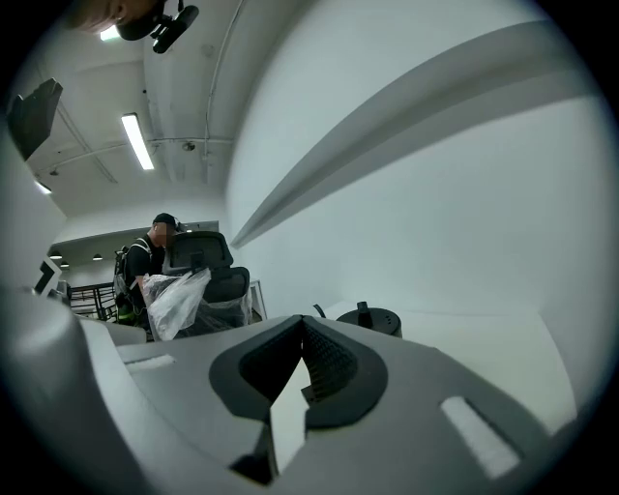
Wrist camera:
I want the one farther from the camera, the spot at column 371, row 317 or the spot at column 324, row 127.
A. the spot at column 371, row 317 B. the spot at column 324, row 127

B. the spot at column 324, row 127

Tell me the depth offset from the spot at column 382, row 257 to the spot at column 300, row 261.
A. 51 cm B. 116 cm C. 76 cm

A. 51 cm

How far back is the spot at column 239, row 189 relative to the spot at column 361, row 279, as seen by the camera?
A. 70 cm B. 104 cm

B. 104 cm

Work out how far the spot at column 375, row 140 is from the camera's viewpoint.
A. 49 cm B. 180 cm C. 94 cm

A. 49 cm

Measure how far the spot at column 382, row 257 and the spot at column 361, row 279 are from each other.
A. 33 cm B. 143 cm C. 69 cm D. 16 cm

D. 16 cm

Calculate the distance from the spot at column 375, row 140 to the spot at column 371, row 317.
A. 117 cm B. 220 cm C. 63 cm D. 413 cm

C. 63 cm

